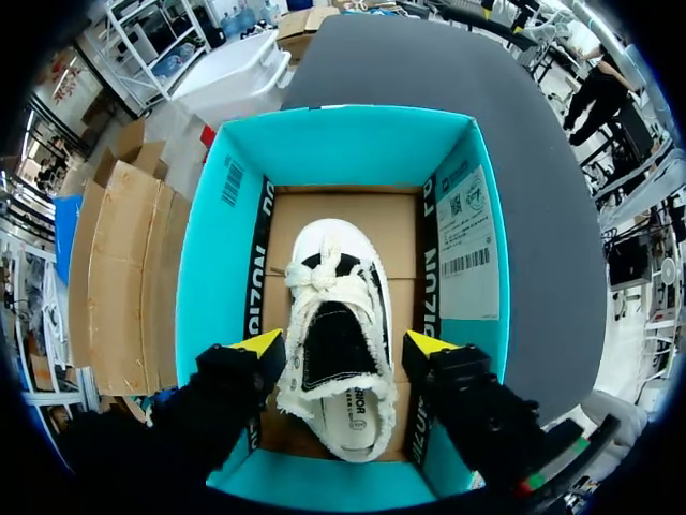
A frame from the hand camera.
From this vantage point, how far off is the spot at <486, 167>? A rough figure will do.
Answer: The spot at <486, 167> sits about 0.14 m away.
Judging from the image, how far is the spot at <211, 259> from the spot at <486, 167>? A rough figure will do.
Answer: Looks like 0.22 m.
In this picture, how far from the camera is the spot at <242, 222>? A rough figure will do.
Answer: Around 0.20 m.
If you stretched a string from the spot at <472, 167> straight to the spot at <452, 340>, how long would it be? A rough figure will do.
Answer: Roughly 0.15 m in a straight line.
